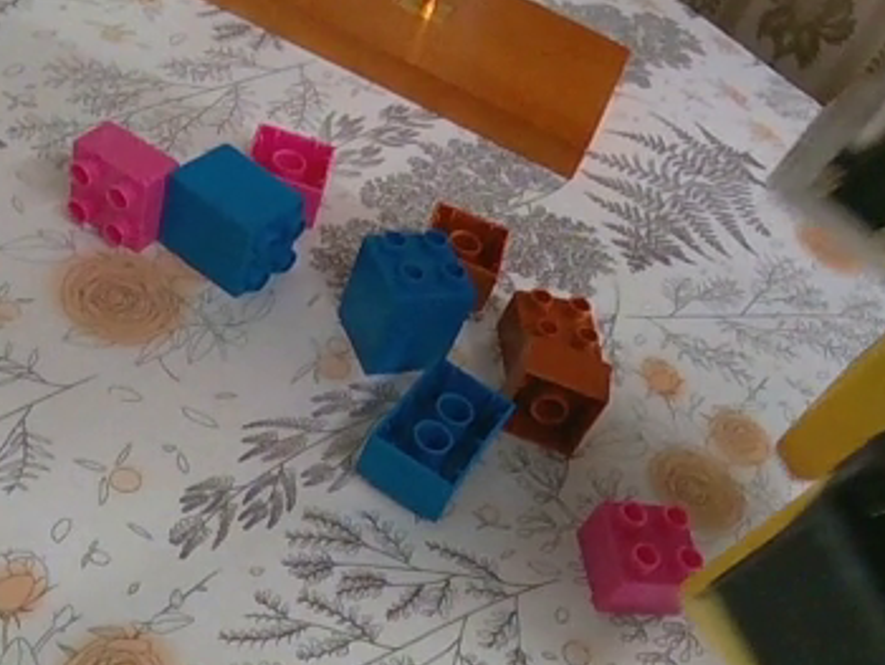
If a cursor that belongs on the pink lego located at 638,547 sat on the blue brick located at 233,218 instead, which way would it be off, right or left?
(a) left
(b) right
Answer:
a
Seen by the camera, which item is not farther left, the pink lego located at 638,547 or the pink brick located at 299,160?
(a) the pink brick
(b) the pink lego
Answer:
b
Which way should the pink brick located at 299,160 slide to reach the nearer side edge of the photo, right or left?
(a) right
(b) left
Answer:
b
In top-left-origin pixel coordinates, would checking whether the y of the pink lego located at 638,547 is below the y of the pink brick located at 299,160 numerically return true?
(a) yes
(b) no
Answer:
b
